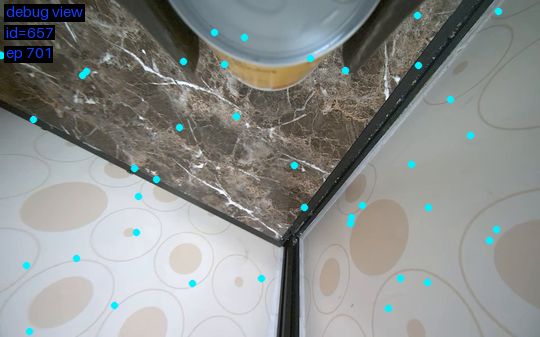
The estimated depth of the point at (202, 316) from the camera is 30.6 centimetres.
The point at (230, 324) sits 31.6 centimetres from the camera.
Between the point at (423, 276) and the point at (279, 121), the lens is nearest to the point at (423, 276).
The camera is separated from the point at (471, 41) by 26.4 centimetres.
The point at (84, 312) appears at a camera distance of 25.2 centimetres.
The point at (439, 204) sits 20.8 centimetres from the camera.
